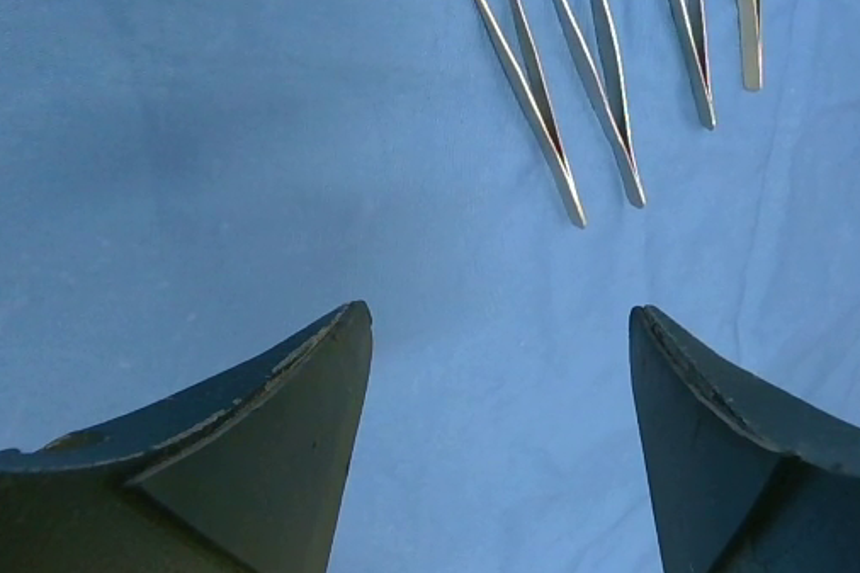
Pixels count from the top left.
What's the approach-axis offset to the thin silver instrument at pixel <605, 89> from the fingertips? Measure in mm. 146 mm
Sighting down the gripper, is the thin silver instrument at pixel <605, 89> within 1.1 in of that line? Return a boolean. false
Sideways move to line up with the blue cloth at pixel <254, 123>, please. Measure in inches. left 3.1 in
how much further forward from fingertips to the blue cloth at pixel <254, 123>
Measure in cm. 7.4 cm
